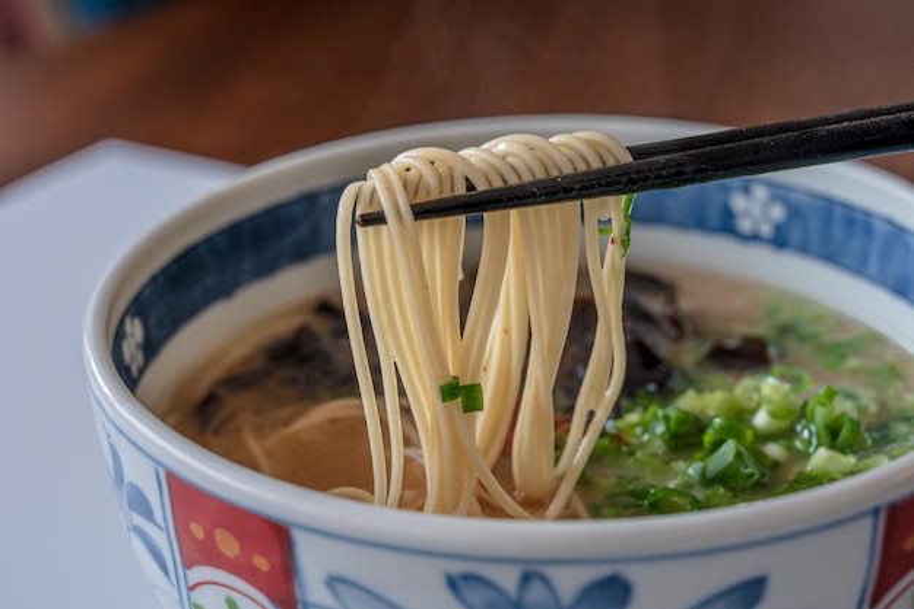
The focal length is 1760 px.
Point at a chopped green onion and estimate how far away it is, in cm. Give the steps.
Pixel: (732, 466)
Edge pixels: (705, 459), (761, 475)
Size in pixels = sqrt((761 - 705)**2 + (475 - 459)**2) = 58 px
Actual size ~ 1.2 cm
Depth = focal length * actual size / size in pixels = 1760 * 1.2 / 58 = 36.4 cm
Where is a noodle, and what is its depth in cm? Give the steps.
Pixel: (489, 327)
Edge pixels: (478, 511), (489, 143)
Size in pixels = sqrt((489 - 478)**2 + (511 - 143)**2) = 368 px
Actual size ~ 7.3 cm
Depth = focal length * actual size / size in pixels = 1760 * 7.3 / 368 = 34.9 cm
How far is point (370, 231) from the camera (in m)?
0.34
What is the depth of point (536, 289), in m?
0.35
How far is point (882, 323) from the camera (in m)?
0.44
